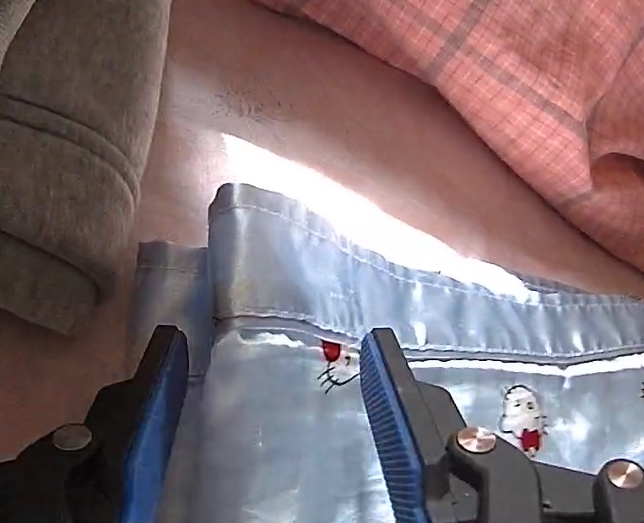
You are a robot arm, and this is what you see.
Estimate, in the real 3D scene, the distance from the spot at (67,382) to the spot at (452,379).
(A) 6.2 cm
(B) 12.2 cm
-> B
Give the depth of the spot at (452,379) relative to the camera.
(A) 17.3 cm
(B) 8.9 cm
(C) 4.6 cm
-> A
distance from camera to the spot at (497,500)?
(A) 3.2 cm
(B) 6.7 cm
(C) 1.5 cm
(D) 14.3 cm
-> B
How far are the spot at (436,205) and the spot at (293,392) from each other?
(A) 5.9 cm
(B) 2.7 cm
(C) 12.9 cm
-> C
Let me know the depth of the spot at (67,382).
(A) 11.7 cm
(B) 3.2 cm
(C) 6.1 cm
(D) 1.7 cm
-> A
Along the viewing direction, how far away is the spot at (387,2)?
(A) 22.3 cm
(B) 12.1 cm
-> A
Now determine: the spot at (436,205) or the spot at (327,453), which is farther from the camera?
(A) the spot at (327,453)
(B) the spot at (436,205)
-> B
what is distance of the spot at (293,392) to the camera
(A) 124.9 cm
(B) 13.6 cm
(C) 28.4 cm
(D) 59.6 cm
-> B
